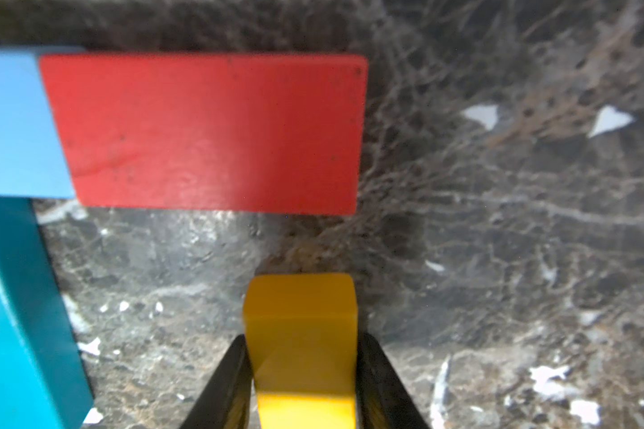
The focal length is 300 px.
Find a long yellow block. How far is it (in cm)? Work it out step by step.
Position in the image: (298, 309)
Edges: (249, 353), (356, 353)
Size in the image = 356 - 249 = 107 px
Physical size ≈ 2.8 cm
Distance = focal length × physical size / size in the image = 300 × 2.8 / 107 = 7.9 cm
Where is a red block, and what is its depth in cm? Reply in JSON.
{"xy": [185, 132], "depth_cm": 5.8}
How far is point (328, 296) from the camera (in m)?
0.079
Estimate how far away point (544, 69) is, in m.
0.064
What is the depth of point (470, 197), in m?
0.076
